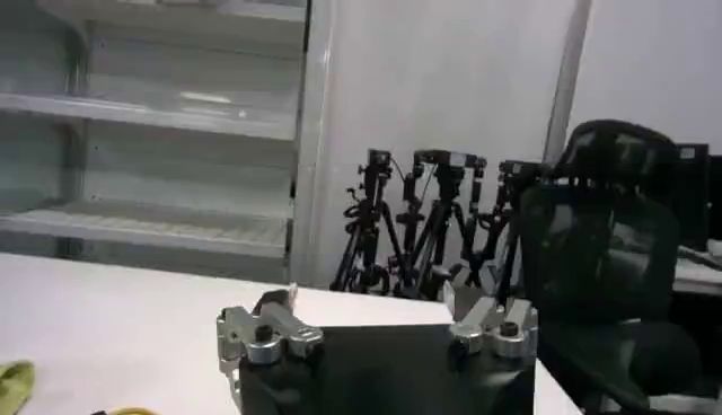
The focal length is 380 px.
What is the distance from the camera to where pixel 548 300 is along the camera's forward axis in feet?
2.834

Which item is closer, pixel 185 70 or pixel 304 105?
pixel 304 105

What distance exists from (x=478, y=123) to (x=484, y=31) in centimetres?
38.9

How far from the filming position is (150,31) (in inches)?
53.74

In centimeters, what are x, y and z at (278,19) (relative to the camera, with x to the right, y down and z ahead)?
(-25.0, -55.8, 106.2)

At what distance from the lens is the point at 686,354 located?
2.740 feet

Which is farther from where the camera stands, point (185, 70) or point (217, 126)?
point (185, 70)

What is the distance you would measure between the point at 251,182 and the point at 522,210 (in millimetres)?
1023

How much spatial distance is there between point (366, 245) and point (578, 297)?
0.589m

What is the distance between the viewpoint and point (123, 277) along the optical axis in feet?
2.082

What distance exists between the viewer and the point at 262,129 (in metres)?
1.108

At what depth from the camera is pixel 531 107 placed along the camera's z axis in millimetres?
1663

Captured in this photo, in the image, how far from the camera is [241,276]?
4.937 ft

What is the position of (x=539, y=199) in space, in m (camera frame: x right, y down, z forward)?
(0.417, -0.038, 0.891)

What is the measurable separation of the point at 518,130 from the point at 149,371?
5.493 ft

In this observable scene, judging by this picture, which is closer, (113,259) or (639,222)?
(639,222)

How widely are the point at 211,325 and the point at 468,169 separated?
45.44 inches

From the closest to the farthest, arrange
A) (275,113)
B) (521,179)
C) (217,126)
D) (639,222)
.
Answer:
1. (639,222)
2. (217,126)
3. (521,179)
4. (275,113)

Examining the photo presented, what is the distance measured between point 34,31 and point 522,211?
161.8 centimetres

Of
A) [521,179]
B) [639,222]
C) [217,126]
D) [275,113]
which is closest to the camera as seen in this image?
[639,222]

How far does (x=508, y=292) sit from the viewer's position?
1249 millimetres

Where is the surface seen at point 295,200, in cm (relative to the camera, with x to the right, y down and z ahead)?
(-19.4, -4.0, 102.7)

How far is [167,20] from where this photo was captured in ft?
3.996
